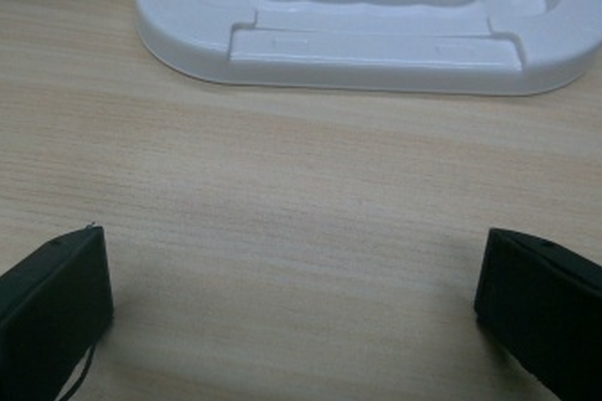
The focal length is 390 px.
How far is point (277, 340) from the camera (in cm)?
9.4
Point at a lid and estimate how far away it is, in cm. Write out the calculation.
Location: (378, 35)
Opposite edges: (146, 47), (601, 47)
Apparent span = 601 - 146 = 455 px
True span ≈ 14.9 cm
Distance = focal length * true span / apparent span = 390 * 14.9 / 455 = 12.8 cm
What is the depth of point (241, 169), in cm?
11.7
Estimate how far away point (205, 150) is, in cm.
12.1
